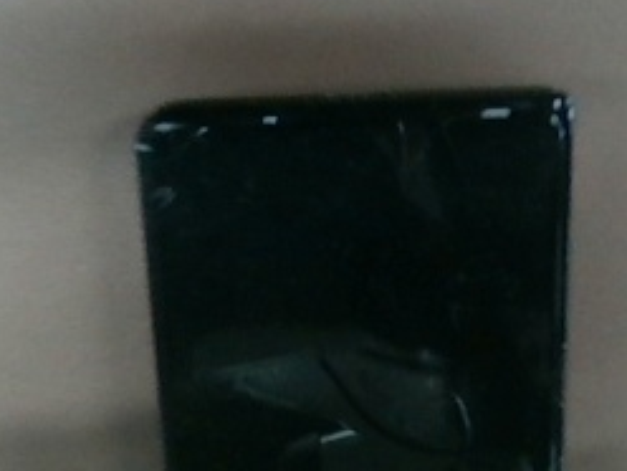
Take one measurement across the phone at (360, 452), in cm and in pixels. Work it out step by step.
Actual span: about 6.4 cm
Edges: (165, 452), (560, 452)
Span in pixels = 560 - 165 = 395 px
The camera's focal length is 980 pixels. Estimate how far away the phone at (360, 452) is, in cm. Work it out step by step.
Distance = focal length * actual span / span in pixels = 980 * 6.4 / 395 = 15.9 cm
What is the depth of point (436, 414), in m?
0.157
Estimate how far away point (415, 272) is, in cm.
15.0
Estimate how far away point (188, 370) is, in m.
0.153
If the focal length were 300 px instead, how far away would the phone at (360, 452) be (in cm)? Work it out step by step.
Distance = focal length * actual span / span in pixels = 300 * 6.4 / 395 = 4.9 cm
